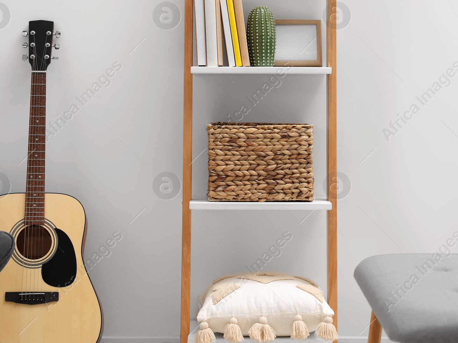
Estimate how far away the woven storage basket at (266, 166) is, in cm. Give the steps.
Edge pixels: (208, 162), (312, 162)
Real size ≈ 34.9 cm
Size in pixels = 312 − 208 = 104 px
Focal length ≈ 560 px
Depth = focal length × real size ÷ size in pixels = 560 × 34.9 ÷ 104 = 187.9 cm
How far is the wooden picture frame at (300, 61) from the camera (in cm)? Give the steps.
Edge pixels: (274, 60), (322, 60)
Real size ≈ 17.0 cm
Size in pixels = 322 − 274 = 48 px
Depth = focal length × real size ÷ size in pixels = 560 × 17.0 ÷ 48 = 198.3 cm
